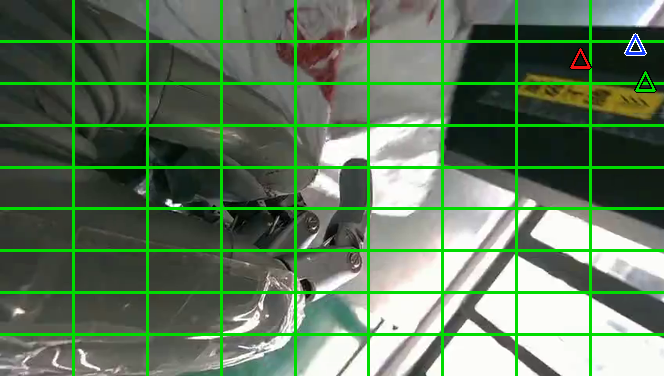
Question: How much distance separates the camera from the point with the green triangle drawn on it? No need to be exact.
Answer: Maybe 21 cm.

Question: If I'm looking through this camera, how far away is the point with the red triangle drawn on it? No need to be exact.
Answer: That's 24 cm.

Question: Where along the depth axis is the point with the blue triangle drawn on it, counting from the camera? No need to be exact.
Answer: It's 22 cm away.

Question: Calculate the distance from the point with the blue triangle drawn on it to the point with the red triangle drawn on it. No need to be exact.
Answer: Roughly 3 cm in a straight line.

